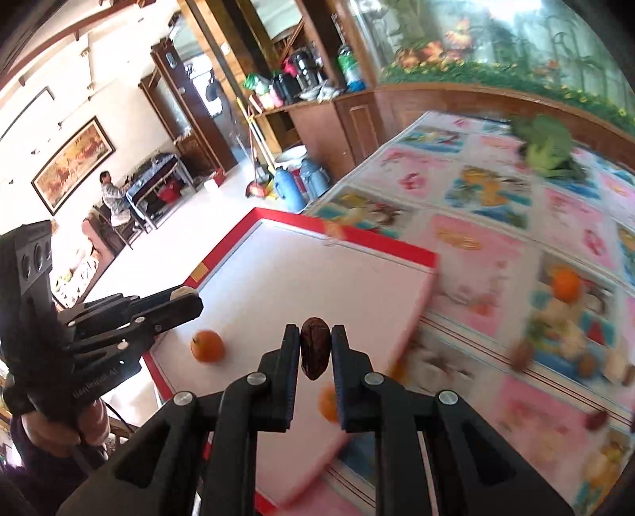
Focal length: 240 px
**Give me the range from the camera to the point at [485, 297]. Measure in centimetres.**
Depth: 18.2 centimetres.

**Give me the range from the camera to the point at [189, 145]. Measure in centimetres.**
Depth: 319.5 centimetres.

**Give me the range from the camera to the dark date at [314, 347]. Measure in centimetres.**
Depth: 11.1 centimetres.

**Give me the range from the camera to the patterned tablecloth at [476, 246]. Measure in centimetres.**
Depth: 21.9 centimetres.

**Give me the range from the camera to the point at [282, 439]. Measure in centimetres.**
Depth: 15.7 centimetres.

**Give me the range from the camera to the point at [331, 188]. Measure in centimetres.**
Depth: 36.0 centimetres.

